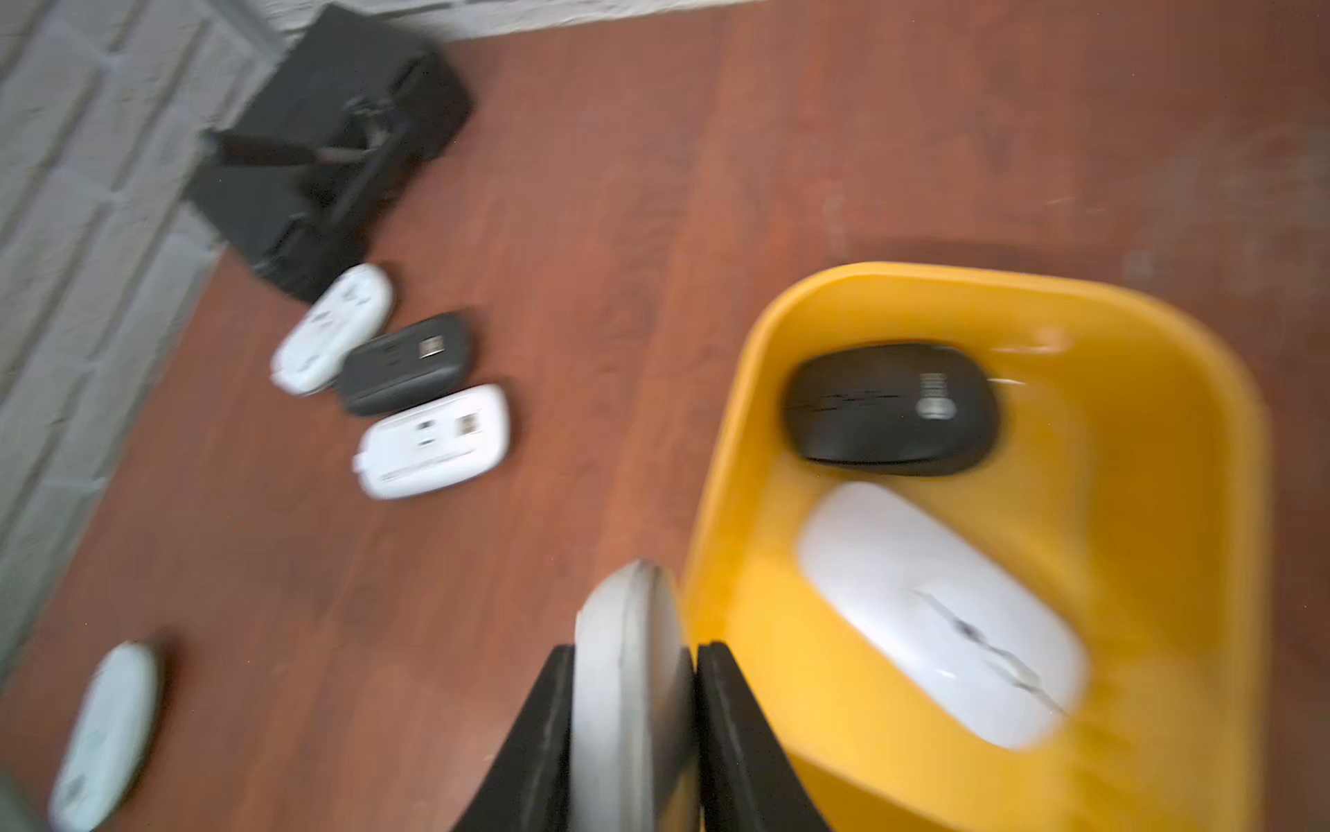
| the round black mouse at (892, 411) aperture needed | 0.058 meters |
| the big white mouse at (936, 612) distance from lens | 0.197 meters |
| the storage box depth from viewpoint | 0.192 meters |
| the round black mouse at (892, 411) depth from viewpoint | 0.217 meters |
